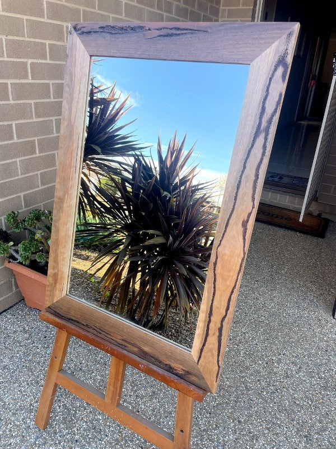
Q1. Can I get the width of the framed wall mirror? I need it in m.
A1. 0.52

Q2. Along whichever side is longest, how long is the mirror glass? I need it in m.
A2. 0.69

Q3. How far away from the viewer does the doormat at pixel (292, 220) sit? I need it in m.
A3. 3.34

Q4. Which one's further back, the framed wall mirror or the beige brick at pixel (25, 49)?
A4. beige brick

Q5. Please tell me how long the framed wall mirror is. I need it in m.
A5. 0.88

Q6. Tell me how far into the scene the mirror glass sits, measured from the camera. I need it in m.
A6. 1.34

